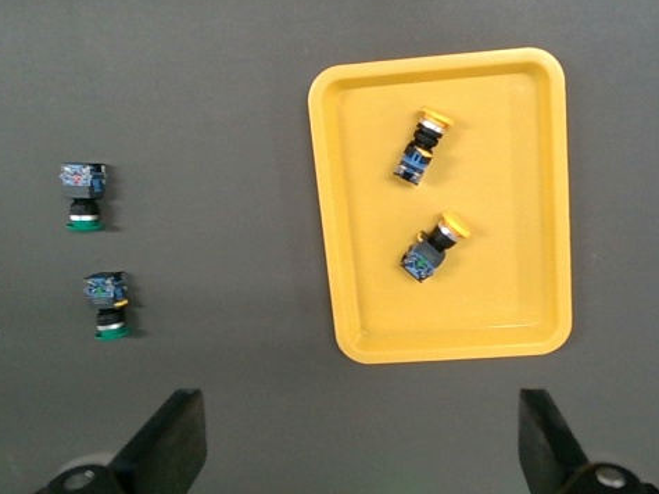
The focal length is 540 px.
| the yellow tray width, estimated (cm) | 26.2 |
